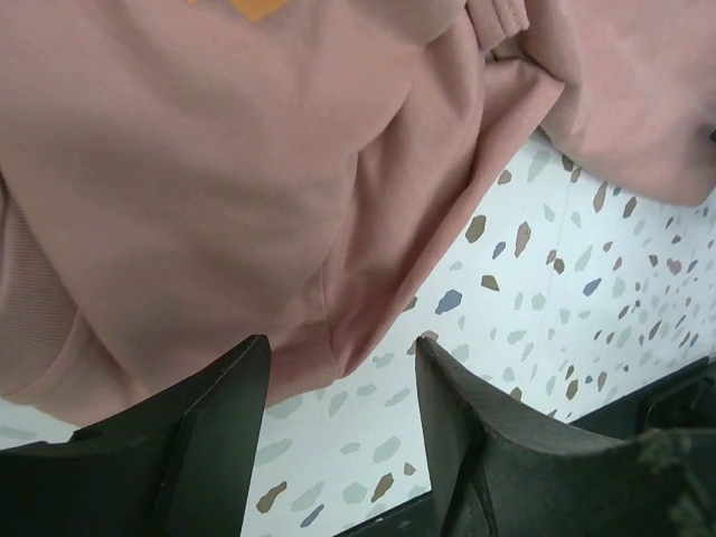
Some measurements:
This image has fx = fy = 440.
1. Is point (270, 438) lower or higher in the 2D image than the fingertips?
In the 2D image, point (270, 438) appears lower than the fingertips.
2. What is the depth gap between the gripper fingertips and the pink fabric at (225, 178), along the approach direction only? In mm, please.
Roughly 20 millimeters ahead of the tips.
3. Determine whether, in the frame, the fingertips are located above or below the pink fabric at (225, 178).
The fingertips appear below the pink fabric at (225, 178) in the frame.
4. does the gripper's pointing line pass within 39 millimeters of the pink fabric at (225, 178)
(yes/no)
No
